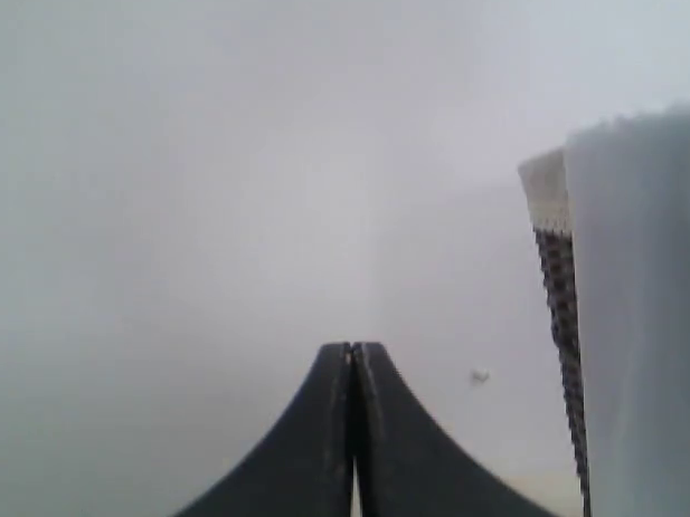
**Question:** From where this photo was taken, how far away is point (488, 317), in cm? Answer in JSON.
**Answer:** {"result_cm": 68.7}

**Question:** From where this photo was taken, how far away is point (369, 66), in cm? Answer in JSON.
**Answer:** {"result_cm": 65.4}

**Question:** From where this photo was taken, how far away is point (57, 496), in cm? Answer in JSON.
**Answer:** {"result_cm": 72.6}

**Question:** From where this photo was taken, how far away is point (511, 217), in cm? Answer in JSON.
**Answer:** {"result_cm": 67.2}

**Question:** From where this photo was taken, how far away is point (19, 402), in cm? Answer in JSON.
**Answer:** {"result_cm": 71.3}

